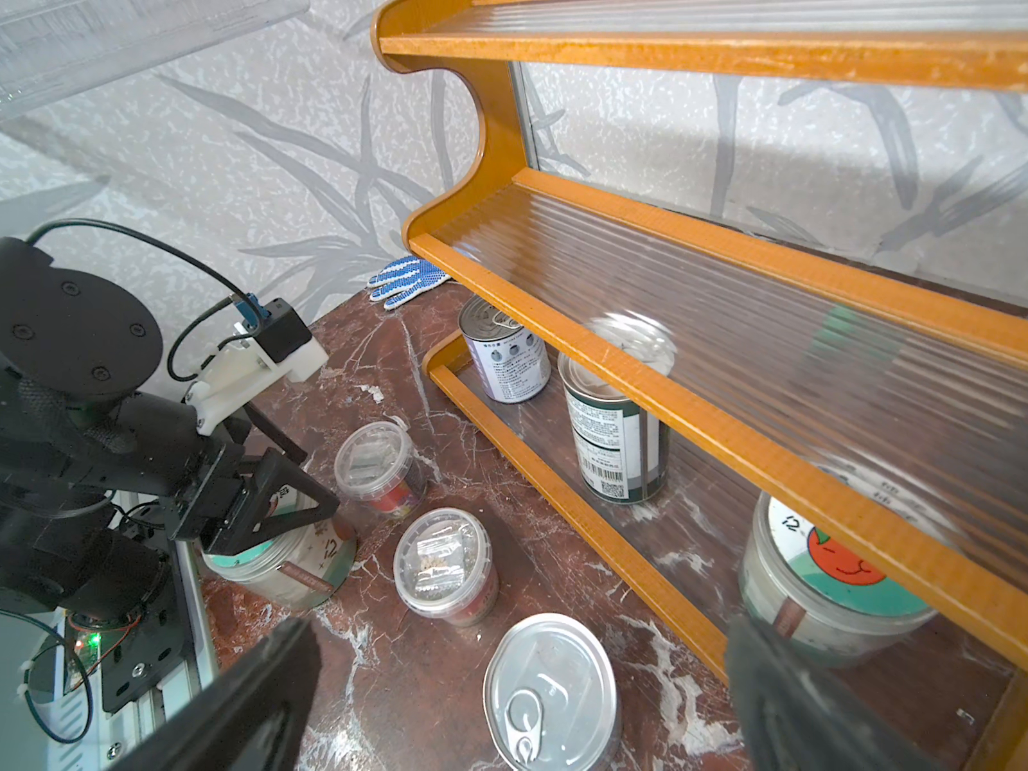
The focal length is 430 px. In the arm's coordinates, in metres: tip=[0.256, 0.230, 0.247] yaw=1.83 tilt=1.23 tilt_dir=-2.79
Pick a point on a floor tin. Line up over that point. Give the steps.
Floor tin: at (550, 686)
Going straight down, the gripper lands at: (605, 747)
Error right in the image ≈ -0.028 m
Error up in the image ≈ 0.026 m
Image right, in the arm's axes = (cos(yaw), sin(yaw)) = (cos(1.83), sin(1.83)) = (-0.256, 0.967)
Image up, in the arm's axes = (-sin(yaw), cos(yaw)) = (-0.967, -0.256)
Move = error right × image right + error up × image up = -0.028 × (-0.256, 0.967) + 0.026 × (-0.967, -0.256) = (-0.018, -0.034) m
Target = tip + move = (0.256, 0.230) + (-0.018, -0.034) = (0.238, 0.196) m
Distance to move = √((-0.018)² + (-0.034)²) = 0.038 m
Lined up to begin with (within 0.02 m)? 0.038 ≥ 0.02, so no
